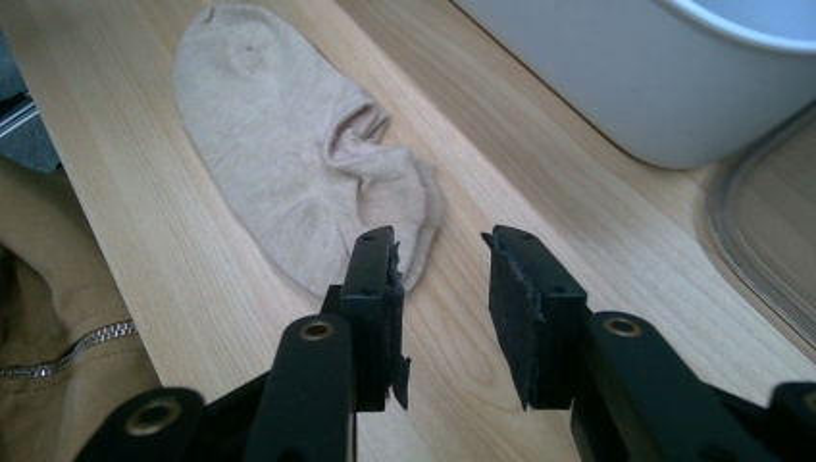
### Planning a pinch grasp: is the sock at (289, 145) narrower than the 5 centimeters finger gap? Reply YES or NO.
NO.

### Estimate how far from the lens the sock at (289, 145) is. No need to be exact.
Looks like 21 centimeters.

